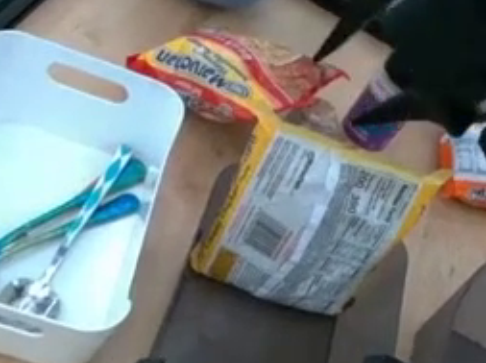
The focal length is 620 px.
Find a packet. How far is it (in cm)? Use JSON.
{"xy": [323, 204], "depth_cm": 37.9}
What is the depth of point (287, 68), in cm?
52.6
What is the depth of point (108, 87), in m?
0.437
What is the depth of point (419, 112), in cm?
37.5
